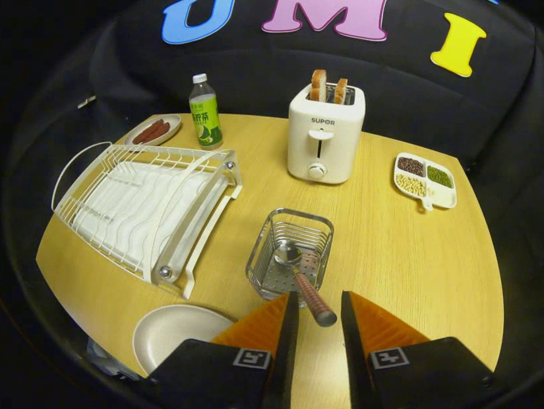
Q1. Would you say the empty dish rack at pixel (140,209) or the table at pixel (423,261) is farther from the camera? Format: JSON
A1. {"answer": "empty dish rack"}

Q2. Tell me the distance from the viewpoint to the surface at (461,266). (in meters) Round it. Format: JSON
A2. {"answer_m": 0.24}

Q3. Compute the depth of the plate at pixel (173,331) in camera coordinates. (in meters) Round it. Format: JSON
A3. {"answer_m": 0.22}

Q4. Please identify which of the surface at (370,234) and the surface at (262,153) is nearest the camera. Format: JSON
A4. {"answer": "surface at (370,234)"}

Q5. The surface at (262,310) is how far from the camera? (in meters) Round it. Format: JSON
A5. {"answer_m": 0.12}

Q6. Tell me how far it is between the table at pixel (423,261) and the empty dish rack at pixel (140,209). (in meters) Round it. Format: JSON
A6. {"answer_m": 0.51}

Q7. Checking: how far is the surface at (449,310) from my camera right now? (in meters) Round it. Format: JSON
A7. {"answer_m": 0.20}

